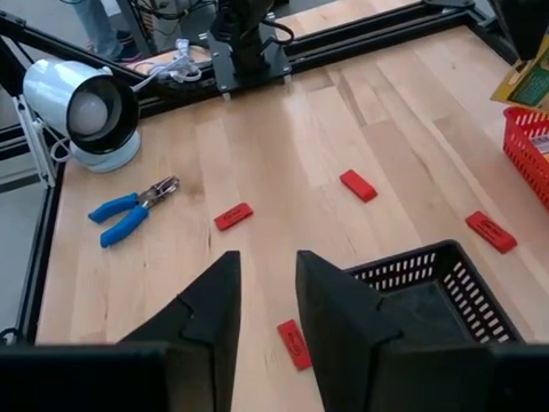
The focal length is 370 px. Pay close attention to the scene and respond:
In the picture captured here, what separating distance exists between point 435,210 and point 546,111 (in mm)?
145

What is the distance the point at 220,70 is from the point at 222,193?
253 mm

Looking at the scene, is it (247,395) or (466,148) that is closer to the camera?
(247,395)

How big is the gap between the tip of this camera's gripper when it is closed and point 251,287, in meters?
0.33

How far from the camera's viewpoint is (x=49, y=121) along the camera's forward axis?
472mm

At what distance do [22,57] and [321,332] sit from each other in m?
0.64

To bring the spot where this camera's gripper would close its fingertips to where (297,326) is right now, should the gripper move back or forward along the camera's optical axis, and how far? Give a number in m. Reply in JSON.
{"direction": "forward", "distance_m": 0.281}

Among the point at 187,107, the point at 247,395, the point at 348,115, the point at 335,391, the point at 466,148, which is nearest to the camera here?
the point at 335,391

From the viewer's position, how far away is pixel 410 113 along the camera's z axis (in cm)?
54.8

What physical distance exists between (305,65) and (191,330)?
0.64m

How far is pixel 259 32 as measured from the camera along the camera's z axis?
589mm

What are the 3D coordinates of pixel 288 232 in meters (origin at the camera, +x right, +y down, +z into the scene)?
(0.016, 0.033, 0.461)

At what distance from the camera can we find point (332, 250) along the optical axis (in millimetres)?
439

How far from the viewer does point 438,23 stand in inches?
25.20

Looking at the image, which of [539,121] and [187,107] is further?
[187,107]

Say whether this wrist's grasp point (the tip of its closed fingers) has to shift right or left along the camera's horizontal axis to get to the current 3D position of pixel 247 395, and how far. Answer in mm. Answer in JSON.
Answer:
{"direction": "left", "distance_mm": 26}

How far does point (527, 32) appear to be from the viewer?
1.180 ft

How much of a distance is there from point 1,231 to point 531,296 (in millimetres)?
2012

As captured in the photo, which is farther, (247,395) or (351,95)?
(351,95)

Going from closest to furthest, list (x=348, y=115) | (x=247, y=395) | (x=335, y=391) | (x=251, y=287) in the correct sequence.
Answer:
(x=335, y=391), (x=247, y=395), (x=251, y=287), (x=348, y=115)

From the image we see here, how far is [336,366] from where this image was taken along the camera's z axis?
77mm

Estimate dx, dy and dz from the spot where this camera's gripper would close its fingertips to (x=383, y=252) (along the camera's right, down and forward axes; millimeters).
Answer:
(121, 34, 319)

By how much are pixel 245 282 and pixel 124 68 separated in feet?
1.29

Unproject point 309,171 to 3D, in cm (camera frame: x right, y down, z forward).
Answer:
(4.6, -4.8, 51.4)

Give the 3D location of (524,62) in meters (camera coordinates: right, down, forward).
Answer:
(0.239, -0.138, 0.379)

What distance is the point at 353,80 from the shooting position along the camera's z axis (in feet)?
2.00

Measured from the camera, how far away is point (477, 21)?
62.2 centimetres
